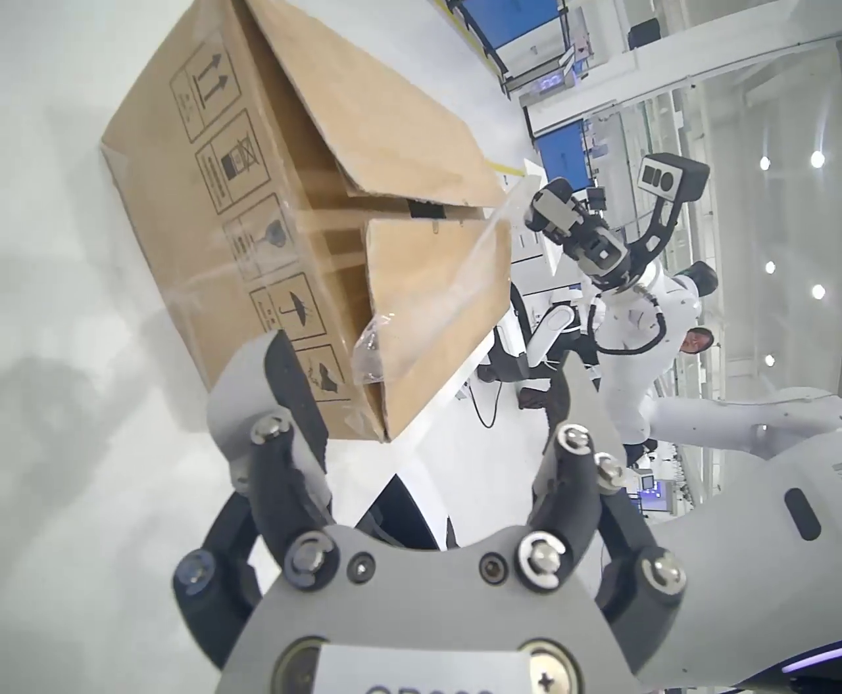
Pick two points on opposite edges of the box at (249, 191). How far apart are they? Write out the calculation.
Physical size ≈ 28.6 cm
Opposite edges: (124, 100), (470, 352)
Size in pixels = √((470 − 124)² + (352 − 100)²) = 428 px
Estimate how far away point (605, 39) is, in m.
4.381
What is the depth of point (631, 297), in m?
0.395
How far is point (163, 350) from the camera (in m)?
0.220
